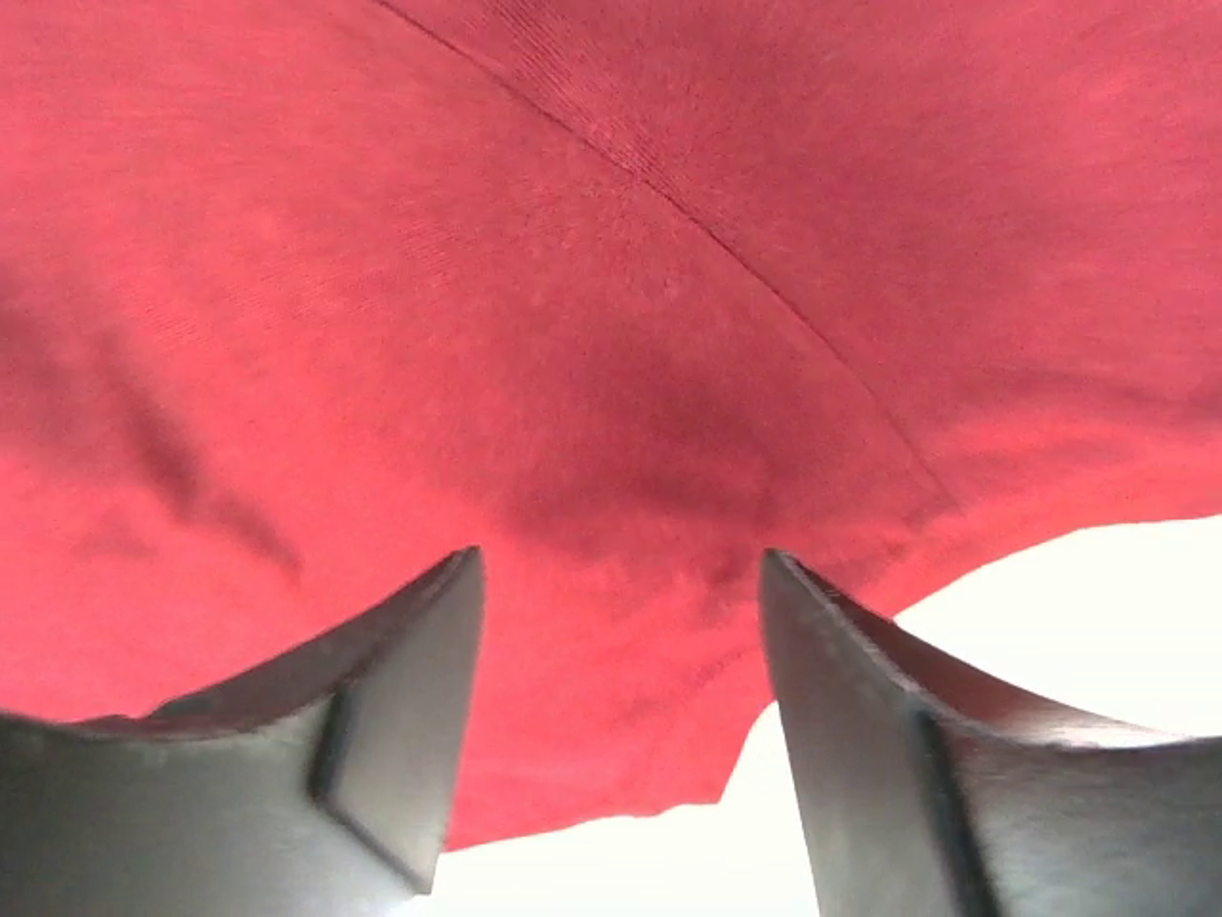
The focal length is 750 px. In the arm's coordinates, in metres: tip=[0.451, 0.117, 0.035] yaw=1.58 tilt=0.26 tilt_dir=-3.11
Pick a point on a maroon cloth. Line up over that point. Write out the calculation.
Maroon cloth: at (625, 295)
Spot straight below the gripper: (620, 497)
Error right in the picture ≈ 0.001 m
Error up in the picture ≈ 0.048 m
Picture right, in the arm's axes = (cos(yaw), sin(yaw)) = (cos(1.58), sin(1.58)) = (-0.009, 1.000)
Picture up, in the arm's axes = (-sin(yaw), cos(yaw)) = (-1.000, -0.009)
Move = error right × picture right + error up × picture up = 0.001 × (-0.009, 1.000) + 0.048 × (-1.000, -0.009) = (-0.048, 0.001) m
Goal = tip + move = (0.451, 0.117) + (-0.048, 0.001) = (0.403, 0.118) m
Distance to move = √((-0.048)² + 0.001²) = 0.048 m
Already lined up (within 0.02 m)? 0.048 ≥ 0.02, so no
